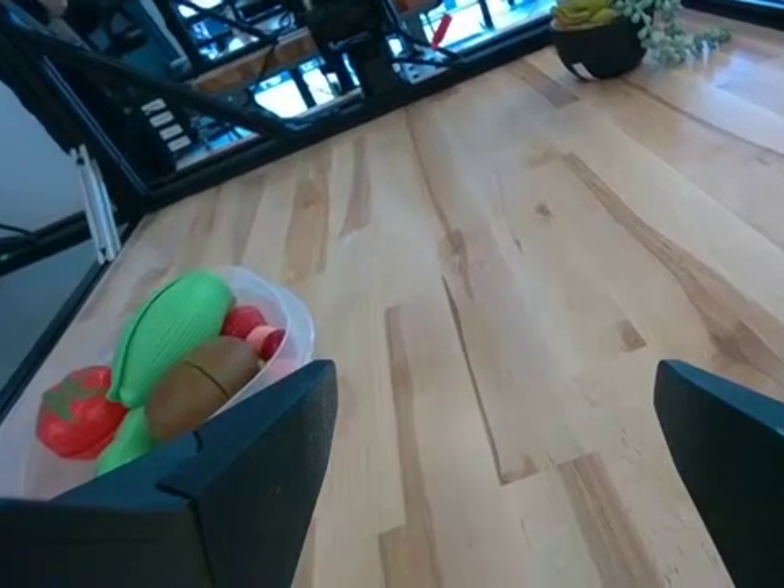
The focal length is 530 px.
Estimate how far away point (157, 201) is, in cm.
70.0
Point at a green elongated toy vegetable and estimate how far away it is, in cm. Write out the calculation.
Location: (178, 319)
Opposite edges: (111, 384), (221, 281)
Apparent span = √((221 − 111)² + (384 − 281)²) = 151 px
Real span ≈ 8.4 cm
Distance = focal length × real span / apparent span = 530 × 8.4 / 151 = 29.5 cm
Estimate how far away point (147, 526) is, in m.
0.049
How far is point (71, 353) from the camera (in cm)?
46.0
